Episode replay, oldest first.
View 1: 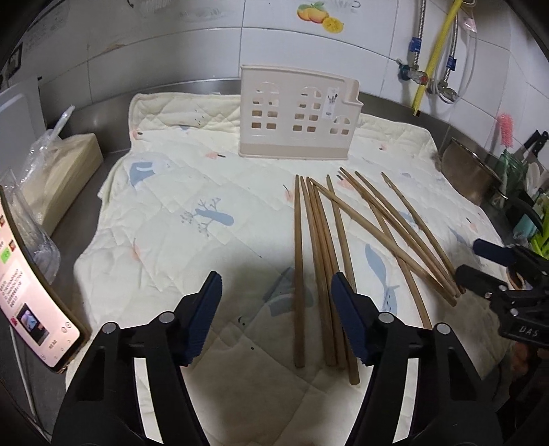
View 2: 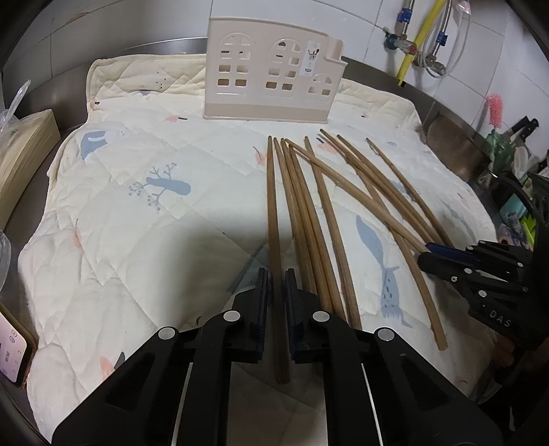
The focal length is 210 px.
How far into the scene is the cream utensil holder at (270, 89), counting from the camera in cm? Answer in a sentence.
The cream utensil holder at (270, 89) sits about 23.7 centimeters away.
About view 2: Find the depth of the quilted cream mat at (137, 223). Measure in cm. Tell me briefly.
Maybe 13.4 centimeters.
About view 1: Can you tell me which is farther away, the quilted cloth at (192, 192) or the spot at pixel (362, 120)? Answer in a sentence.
I think the spot at pixel (362, 120).
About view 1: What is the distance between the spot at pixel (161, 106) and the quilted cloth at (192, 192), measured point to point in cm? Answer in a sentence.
It's about 20.2 centimeters.
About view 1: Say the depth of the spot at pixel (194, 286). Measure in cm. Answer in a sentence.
The camera is 16.2 centimeters from the spot at pixel (194, 286).
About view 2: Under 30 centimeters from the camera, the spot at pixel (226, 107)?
yes
